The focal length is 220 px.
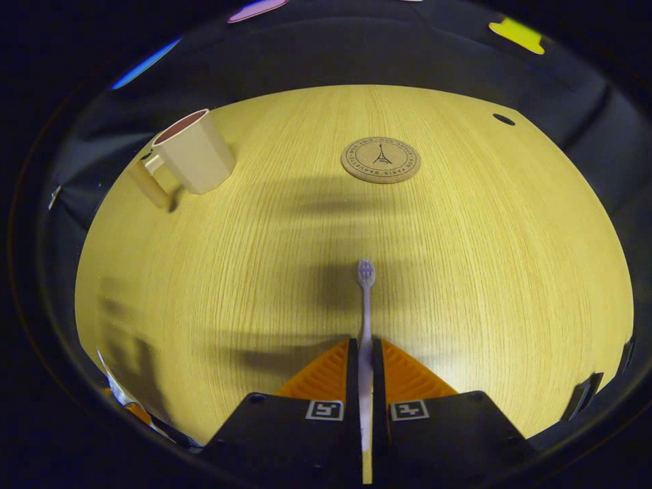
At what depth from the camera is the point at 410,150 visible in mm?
236

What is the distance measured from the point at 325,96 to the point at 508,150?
1.224 feet

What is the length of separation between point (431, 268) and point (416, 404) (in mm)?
124

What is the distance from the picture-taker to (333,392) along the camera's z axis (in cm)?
7.9

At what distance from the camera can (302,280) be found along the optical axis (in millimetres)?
170

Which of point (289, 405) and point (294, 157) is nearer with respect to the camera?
point (289, 405)

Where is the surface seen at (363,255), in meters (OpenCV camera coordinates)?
(0.030, 0.010, 0.173)

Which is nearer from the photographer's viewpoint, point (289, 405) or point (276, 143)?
point (289, 405)

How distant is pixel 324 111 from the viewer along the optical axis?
0.32 m

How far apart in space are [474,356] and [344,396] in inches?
4.53

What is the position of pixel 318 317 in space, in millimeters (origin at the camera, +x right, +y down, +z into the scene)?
(-7, 61, 154)

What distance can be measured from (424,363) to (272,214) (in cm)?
19.6

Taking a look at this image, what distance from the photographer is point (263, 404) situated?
63 millimetres

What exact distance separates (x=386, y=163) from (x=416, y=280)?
0.15 meters

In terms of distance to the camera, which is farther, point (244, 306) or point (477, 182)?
point (477, 182)

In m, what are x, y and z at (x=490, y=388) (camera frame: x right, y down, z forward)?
(0.125, 0.132, 0.099)

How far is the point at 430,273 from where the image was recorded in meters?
0.16

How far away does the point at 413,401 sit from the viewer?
0.200ft

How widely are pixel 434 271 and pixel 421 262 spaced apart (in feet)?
0.04

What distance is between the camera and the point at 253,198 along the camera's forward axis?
224 mm

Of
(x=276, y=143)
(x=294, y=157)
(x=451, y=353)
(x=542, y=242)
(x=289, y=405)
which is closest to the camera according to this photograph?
(x=289, y=405)

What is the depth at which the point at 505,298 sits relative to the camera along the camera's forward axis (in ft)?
0.44

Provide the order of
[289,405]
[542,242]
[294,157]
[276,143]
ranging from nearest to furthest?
[289,405] → [542,242] → [294,157] → [276,143]
